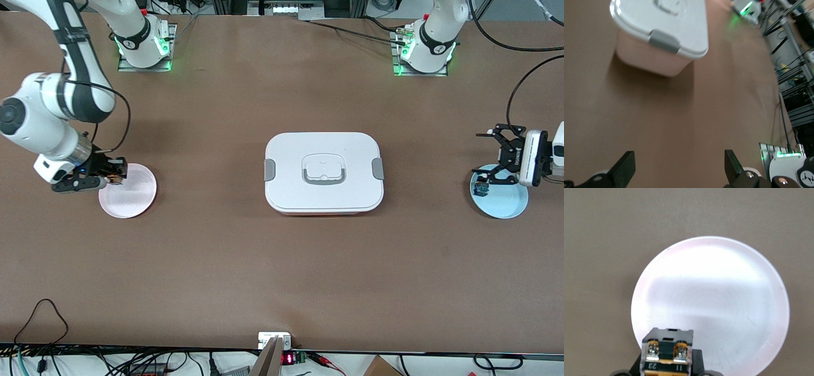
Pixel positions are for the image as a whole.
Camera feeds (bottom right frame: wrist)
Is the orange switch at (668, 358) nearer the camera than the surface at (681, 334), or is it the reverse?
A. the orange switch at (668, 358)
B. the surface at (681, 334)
A
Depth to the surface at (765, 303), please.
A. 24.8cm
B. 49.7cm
A
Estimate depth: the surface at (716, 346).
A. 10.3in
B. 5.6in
A
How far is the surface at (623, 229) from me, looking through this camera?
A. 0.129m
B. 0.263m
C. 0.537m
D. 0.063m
B
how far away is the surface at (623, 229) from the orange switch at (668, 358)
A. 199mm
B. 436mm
A
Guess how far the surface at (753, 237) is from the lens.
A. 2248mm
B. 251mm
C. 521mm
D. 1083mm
B
